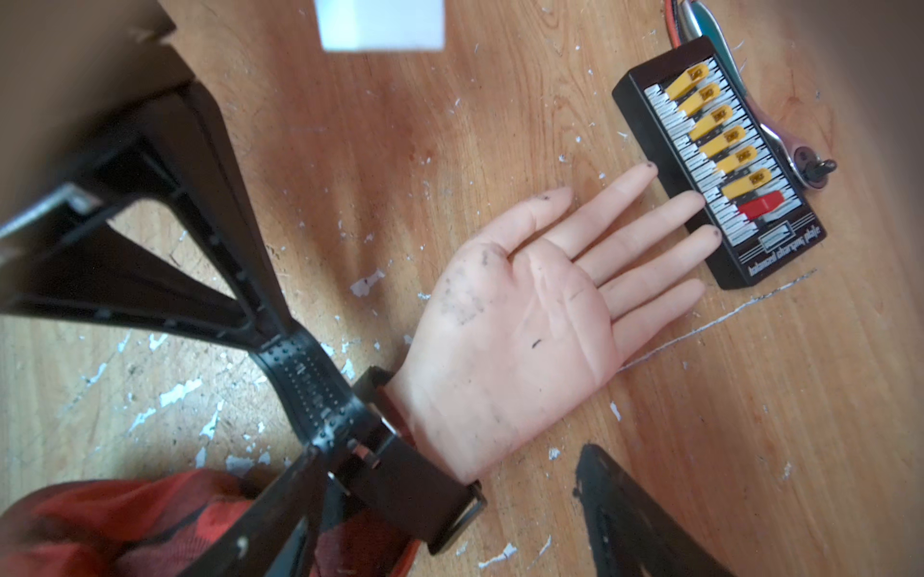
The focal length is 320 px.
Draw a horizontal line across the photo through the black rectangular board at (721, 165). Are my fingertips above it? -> No.
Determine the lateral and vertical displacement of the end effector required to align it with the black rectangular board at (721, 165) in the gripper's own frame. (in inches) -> In the plane at right angles to the fingers, the tool must move to align with the black rectangular board at (721, 165) by 6.4 inches to the right and 2.3 inches up.
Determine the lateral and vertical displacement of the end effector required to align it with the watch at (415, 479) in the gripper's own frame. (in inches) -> In the plane at right angles to the fingers, the tool must move to align with the watch at (415, 479) by 0.6 inches to the left and 1.1 inches down.
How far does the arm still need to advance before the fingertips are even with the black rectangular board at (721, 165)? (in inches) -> Projected onto the approach axis, the distance from the fingertips to the black rectangular board at (721, 165) comes to 5.7 inches.
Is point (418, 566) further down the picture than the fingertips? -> Yes.
